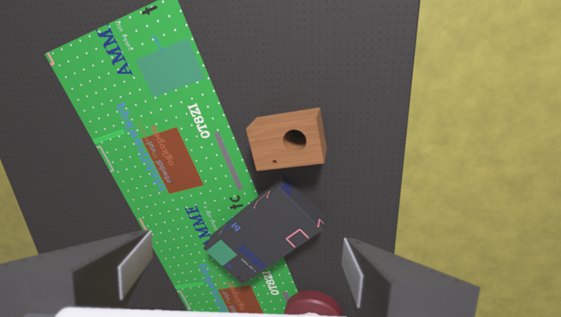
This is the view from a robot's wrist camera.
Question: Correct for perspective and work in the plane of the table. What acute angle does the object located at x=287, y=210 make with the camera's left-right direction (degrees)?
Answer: 45°

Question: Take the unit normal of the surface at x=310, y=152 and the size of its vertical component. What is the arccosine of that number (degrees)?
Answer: 0°

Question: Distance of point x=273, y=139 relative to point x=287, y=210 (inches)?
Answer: 3.9 in

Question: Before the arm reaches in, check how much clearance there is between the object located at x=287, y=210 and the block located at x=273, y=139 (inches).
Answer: 1.1 in

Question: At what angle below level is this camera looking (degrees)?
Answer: 65°

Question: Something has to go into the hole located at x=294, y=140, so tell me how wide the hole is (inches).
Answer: 1.0 in

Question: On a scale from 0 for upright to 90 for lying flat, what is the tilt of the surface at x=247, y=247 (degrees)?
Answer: 90°

